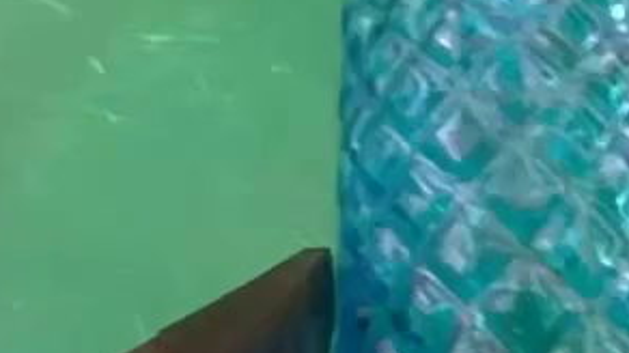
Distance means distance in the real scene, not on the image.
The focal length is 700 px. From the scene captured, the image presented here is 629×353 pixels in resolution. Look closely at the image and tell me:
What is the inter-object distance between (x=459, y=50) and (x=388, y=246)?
0.095 feet

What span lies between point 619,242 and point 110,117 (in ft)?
0.323

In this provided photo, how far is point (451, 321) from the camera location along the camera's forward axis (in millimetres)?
88

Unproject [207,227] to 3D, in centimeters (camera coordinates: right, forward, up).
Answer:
(-1.9, 13.6, -0.9)

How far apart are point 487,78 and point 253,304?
4.3 cm

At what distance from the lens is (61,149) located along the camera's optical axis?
143 millimetres

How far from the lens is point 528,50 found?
0.093 meters

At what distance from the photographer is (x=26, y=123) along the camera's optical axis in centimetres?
14.5

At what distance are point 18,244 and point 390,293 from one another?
78 mm

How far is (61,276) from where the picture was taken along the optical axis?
0.137m

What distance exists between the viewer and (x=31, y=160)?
0.470 feet

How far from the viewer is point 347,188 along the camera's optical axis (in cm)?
10.5

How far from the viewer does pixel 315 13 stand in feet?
0.471

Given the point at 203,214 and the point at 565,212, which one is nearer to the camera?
the point at 565,212

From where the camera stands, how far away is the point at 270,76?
141mm

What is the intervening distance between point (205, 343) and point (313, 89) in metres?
0.073

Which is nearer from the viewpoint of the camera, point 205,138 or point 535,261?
point 535,261

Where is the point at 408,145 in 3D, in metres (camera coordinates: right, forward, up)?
(0.013, 0.096, 0.004)

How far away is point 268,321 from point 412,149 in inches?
1.21

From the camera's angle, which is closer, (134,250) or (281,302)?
(281,302)

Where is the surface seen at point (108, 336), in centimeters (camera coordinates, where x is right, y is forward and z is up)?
(-3.5, 13.3, -2.8)
